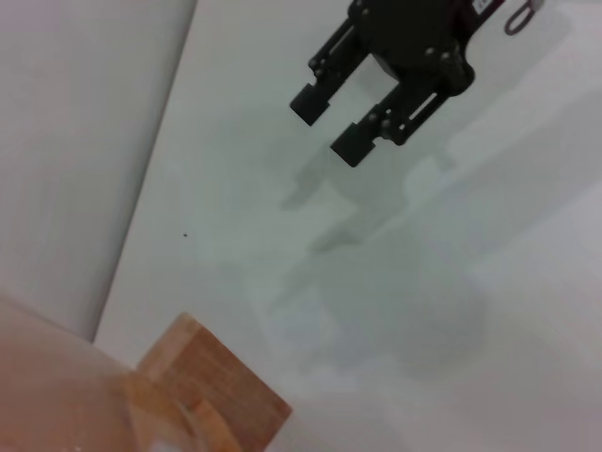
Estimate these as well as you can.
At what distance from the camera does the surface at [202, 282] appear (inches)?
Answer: It's about 17.3 in away.
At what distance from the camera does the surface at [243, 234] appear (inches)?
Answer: It's about 17.8 in away.
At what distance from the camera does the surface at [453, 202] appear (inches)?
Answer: It's about 16.1 in away.
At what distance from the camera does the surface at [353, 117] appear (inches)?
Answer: It's about 18.8 in away.
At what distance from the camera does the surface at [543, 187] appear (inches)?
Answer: It's about 15.5 in away.
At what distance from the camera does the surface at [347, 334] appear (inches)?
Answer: It's about 15.1 in away.
